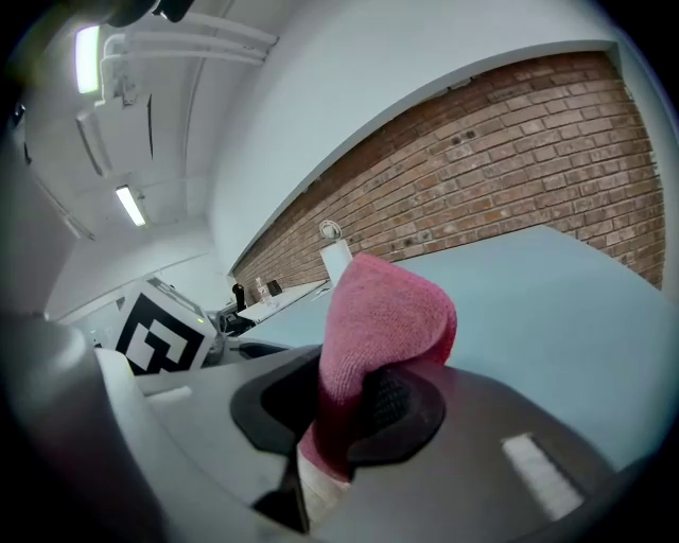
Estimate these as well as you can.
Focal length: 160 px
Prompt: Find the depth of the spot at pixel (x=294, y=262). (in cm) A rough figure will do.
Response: 148 cm

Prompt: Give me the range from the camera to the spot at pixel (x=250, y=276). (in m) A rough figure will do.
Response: 2.50 m

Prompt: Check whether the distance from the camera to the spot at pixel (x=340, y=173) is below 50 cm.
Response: No

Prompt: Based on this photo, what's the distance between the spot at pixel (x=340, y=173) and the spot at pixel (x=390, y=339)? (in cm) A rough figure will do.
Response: 99 cm

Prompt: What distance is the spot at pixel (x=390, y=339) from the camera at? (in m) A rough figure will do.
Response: 0.07 m

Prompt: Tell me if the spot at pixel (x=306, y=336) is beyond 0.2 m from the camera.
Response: Yes

